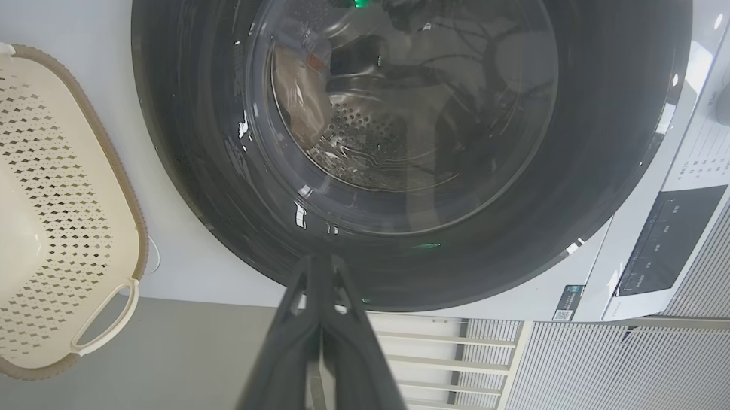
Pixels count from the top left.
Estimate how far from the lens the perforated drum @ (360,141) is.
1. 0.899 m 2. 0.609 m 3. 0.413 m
3
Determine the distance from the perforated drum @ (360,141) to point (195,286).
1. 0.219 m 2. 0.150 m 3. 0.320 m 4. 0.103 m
3
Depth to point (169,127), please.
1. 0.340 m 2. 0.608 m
1
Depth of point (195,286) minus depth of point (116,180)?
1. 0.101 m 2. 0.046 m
1
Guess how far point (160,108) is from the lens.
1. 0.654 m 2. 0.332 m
2
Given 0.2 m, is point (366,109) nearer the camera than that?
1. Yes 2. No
2
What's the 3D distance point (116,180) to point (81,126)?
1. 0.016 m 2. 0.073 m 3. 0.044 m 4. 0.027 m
2
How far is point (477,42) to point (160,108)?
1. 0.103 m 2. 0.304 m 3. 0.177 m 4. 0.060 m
2
